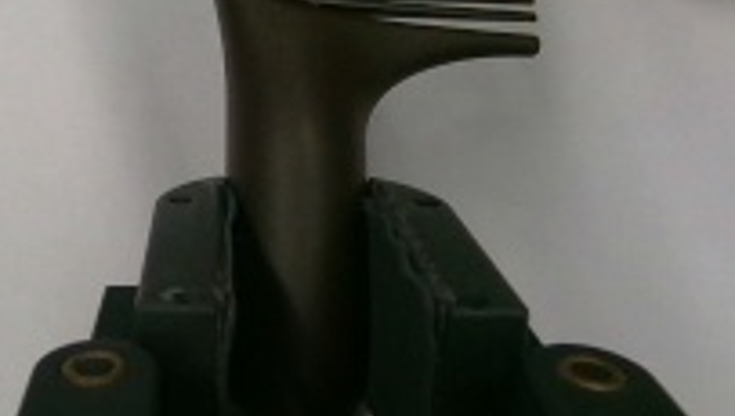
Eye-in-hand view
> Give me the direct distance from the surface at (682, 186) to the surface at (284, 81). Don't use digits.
One hundred thirteen millimetres
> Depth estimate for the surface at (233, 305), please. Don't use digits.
Eighty-two millimetres
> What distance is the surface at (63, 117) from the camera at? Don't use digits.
One hundred fifty millimetres
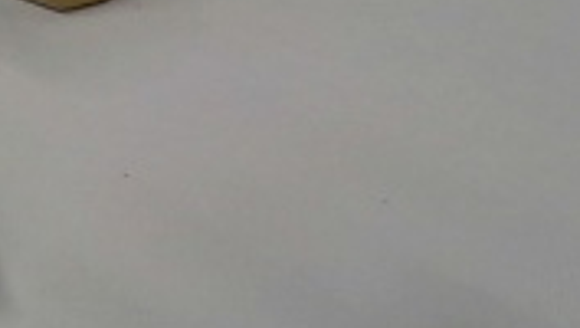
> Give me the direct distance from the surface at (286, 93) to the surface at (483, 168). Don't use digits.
Seventy-one millimetres
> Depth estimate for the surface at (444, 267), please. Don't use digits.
One hundred ninety-seven millimetres
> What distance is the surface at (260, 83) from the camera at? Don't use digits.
Two hundred fifty-five millimetres
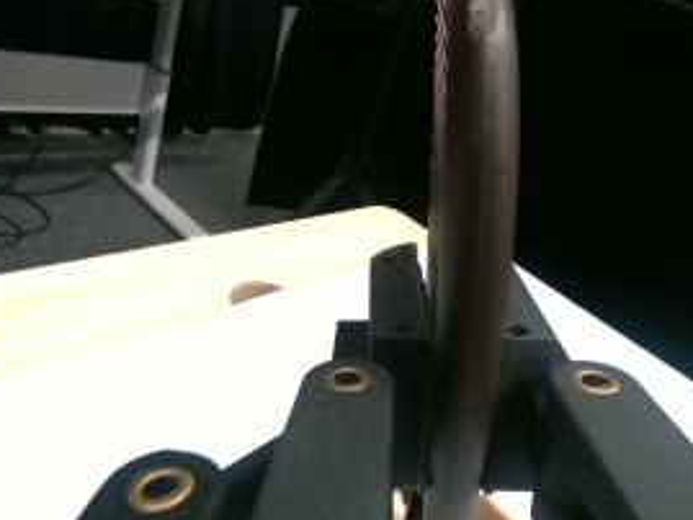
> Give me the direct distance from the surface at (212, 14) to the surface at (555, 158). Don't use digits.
One thousand three hundred forty-five millimetres
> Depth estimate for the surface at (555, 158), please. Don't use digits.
One thousand two hundred ninety-three millimetres
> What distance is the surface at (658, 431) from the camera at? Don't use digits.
Sixty millimetres
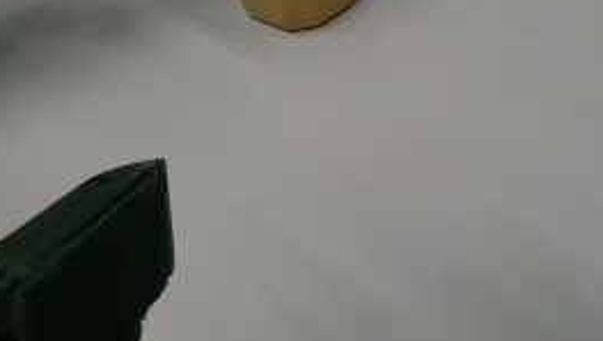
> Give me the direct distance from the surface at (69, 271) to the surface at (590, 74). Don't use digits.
Two hundred fifty-five millimetres
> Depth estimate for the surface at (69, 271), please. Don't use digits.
Sixty-five millimetres
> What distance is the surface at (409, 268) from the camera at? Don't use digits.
One hundred eighty-eight millimetres
